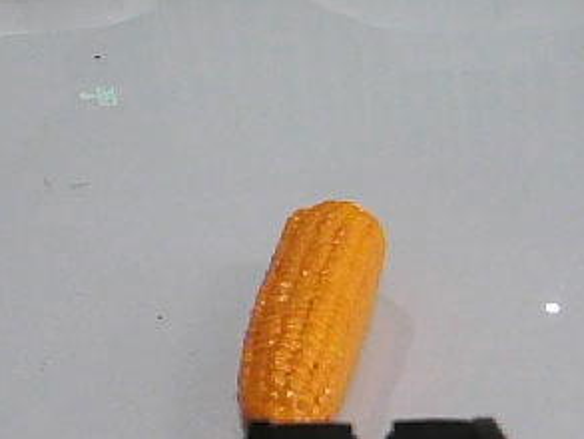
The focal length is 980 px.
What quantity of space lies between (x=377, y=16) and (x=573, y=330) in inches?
17.06

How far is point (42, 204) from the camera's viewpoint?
1.846 ft

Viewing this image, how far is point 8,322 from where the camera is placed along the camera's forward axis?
1.514 ft

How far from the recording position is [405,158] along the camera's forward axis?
1.827ft

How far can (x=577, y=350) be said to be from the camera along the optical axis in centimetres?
39.0

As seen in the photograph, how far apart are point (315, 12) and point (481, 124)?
26.6 centimetres

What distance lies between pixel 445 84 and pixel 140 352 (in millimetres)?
307

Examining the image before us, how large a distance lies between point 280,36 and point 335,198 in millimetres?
271

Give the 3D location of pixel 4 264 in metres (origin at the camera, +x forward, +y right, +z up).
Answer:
(0.510, -0.145, -0.023)

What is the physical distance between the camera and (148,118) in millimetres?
651

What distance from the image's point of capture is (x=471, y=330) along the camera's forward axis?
1.348ft

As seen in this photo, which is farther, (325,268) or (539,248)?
(539,248)

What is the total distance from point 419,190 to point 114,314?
0.569 feet

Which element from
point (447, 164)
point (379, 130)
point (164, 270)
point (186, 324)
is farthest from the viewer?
point (379, 130)

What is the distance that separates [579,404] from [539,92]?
0.974 feet

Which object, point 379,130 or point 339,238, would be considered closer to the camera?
point 339,238

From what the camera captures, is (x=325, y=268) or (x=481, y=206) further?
(x=481, y=206)

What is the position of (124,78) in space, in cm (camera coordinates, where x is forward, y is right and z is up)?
(72.3, -12.1, 10.2)

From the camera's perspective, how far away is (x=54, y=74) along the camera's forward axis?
2.459ft

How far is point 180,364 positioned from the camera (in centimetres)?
41.8

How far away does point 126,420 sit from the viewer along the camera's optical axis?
0.39 meters

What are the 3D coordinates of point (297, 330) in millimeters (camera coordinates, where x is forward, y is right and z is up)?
(361, 2, -41)

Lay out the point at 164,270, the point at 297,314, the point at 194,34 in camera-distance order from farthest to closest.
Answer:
the point at 194,34 → the point at 164,270 → the point at 297,314
